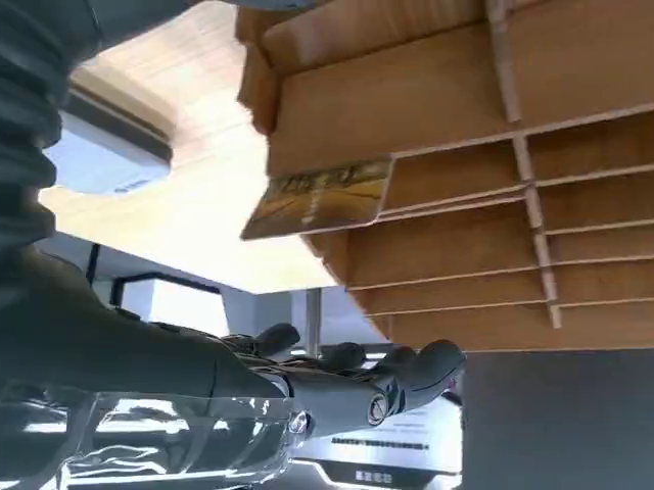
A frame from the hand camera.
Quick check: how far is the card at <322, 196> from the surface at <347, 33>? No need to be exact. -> Around 7 centimetres
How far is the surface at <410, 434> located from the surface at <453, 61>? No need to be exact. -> Around 711 centimetres
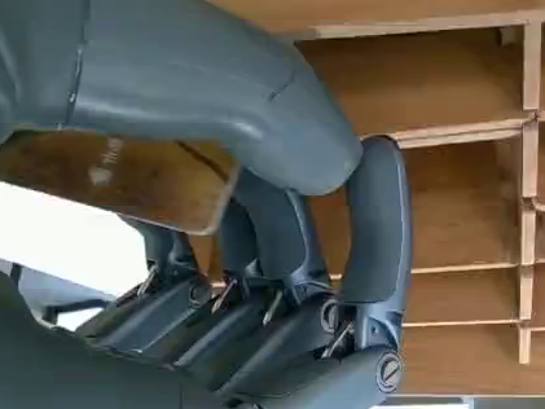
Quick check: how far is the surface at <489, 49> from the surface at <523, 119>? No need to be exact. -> Around 2 centimetres
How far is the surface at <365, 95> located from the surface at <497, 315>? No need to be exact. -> Around 9 centimetres
